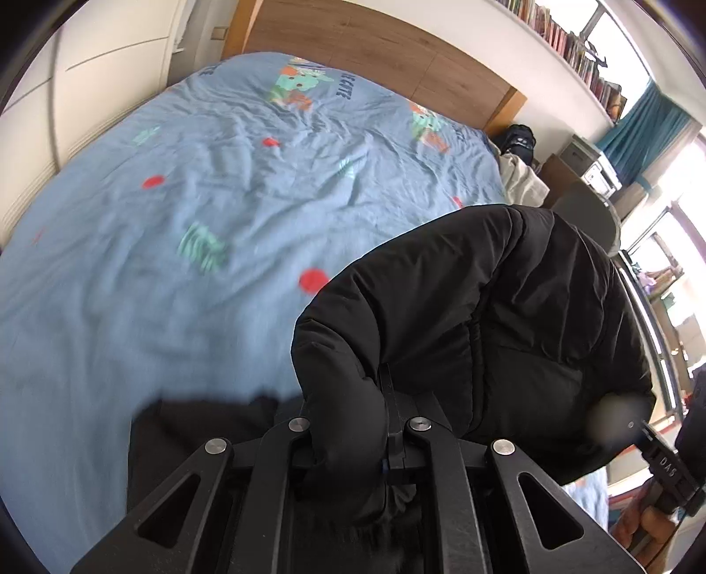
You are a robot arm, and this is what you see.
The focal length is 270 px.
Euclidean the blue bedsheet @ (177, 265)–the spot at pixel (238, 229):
0.107 metres
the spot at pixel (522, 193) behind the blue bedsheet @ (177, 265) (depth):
0.846 metres
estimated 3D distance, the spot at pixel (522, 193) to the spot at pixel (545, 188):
0.178 metres
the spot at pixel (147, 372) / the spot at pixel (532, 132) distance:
1.886 metres
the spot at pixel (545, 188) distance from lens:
1.130 metres
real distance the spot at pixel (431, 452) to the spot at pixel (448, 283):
0.077 metres
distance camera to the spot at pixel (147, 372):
0.217 metres
